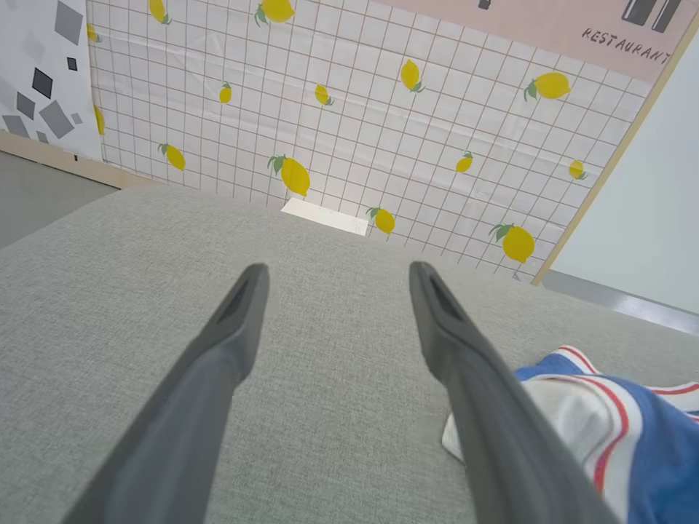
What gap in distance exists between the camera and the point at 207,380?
0.07 m

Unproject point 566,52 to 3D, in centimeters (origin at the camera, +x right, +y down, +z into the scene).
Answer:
(42.4, -41.2, 68.7)

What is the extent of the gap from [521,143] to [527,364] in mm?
648

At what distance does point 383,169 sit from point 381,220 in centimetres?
13.7

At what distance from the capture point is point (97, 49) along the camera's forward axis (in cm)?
79.3

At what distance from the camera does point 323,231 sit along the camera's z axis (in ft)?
1.35

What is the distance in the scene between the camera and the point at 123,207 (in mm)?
355

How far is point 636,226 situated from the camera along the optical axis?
1.02m

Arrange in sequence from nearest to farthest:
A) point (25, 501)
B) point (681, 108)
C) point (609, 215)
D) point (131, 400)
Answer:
point (25, 501) < point (131, 400) < point (681, 108) < point (609, 215)

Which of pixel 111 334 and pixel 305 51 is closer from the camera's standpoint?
pixel 111 334

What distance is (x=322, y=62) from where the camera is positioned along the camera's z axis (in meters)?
0.75

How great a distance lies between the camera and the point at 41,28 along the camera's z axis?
2.554 ft

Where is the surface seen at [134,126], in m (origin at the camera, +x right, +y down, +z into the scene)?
(-0.579, -0.367, 0.891)

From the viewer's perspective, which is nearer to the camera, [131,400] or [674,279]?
[131,400]

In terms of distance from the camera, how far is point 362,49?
2.387 ft

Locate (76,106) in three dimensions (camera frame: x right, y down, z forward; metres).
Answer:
(-0.748, -0.427, 0.883)

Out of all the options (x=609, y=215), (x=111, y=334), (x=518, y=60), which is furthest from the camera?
(x=609, y=215)

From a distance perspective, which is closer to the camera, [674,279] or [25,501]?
[25,501]

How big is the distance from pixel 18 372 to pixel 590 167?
97.9 cm

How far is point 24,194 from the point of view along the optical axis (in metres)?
0.89

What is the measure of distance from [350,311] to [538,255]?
792mm

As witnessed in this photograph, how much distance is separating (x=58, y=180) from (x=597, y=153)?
4.684ft

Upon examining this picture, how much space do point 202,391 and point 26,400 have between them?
0.19 m
